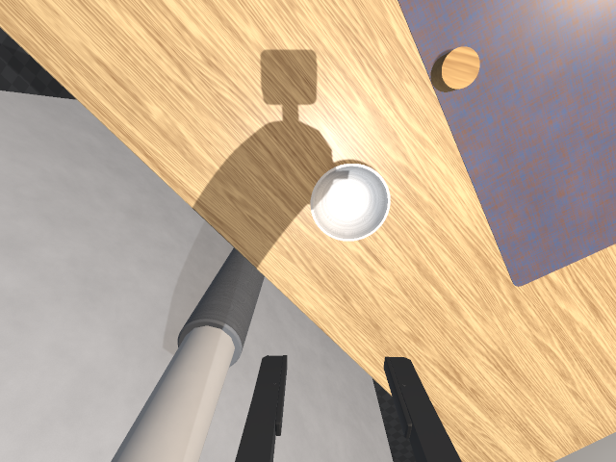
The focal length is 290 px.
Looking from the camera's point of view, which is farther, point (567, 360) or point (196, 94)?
point (567, 360)

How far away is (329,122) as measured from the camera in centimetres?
32.5

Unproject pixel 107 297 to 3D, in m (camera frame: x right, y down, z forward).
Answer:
(-0.285, 0.095, 0.411)

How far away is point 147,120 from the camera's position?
12.81 inches

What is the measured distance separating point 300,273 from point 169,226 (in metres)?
0.392

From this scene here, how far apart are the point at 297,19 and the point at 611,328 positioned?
580 millimetres

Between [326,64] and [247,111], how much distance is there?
9.7 centimetres

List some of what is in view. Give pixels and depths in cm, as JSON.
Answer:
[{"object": "cylinder", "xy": [455, 69], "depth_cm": 28.2}, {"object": "bowl", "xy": [350, 202], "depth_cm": 35.1}]

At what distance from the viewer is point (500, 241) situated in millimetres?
370

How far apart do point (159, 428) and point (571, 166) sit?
0.510 m

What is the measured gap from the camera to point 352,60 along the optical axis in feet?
0.998

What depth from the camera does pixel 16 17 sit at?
11.55 inches

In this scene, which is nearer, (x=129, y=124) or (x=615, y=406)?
(x=129, y=124)

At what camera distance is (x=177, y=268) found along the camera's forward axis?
1.865 ft

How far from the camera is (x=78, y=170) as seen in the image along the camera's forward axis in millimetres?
533

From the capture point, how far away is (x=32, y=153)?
0.476 meters

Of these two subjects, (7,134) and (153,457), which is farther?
(7,134)

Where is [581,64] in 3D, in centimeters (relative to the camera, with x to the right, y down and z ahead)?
(28.6, -17.5, 30.3)
